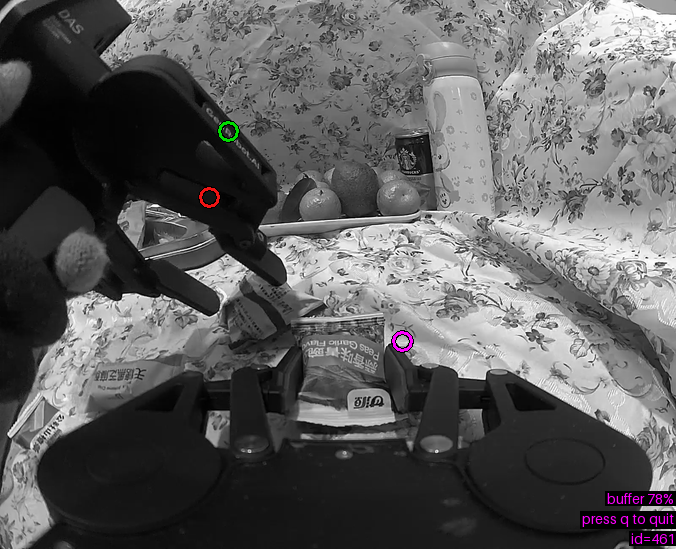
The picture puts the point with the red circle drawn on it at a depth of 11.5 centimetres.
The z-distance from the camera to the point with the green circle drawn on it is 10.0 centimetres.
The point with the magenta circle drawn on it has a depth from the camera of 17.8 centimetres.
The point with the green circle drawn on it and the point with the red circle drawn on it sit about 2.9 centimetres from each other.
